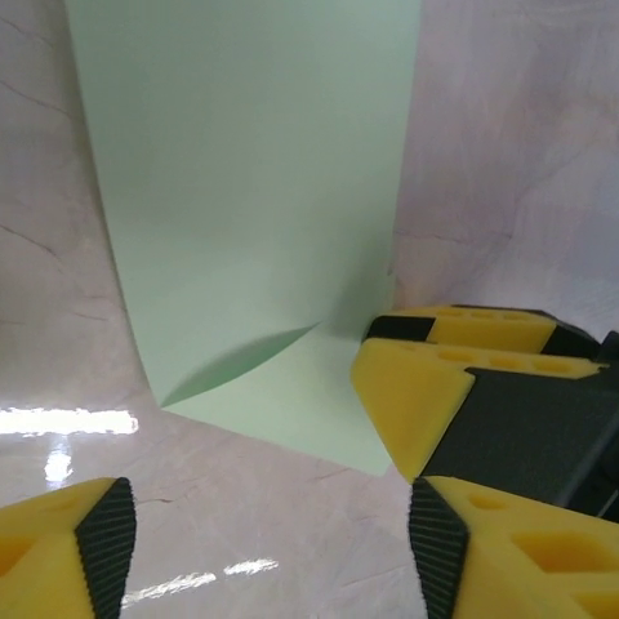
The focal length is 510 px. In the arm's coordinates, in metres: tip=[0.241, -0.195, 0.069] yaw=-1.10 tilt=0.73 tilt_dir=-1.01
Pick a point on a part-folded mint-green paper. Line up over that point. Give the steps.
Part-folded mint-green paper: pixel (245, 119)
Where the gripper would land: (130, 390)
Gap right in the picture ~ 0.038 m
Gap up in the picture ~ 0.064 m
Picture right, in the arm's axes = (cos(yaw), sin(yaw)) = (cos(-1.10), sin(-1.10)) = (0.454, -0.891)
Picture up, in the arm's axes = (-sin(yaw), cos(yaw)) = (0.891, 0.454)
Move = gap right * picture right + gap up * picture up = 0.038 * (0.454, -0.891) + 0.064 * (0.891, 0.454) = (0.074, -0.005) m
Target = tip + move = (0.241, -0.195) + (0.074, -0.005) = (0.315, -0.200) m
Length of the move = sqrt(0.074**2 + (-0.005)**2) = 0.074 m
Lined up before moving (within 0.02 m)? 0.074 >= 0.02, so no
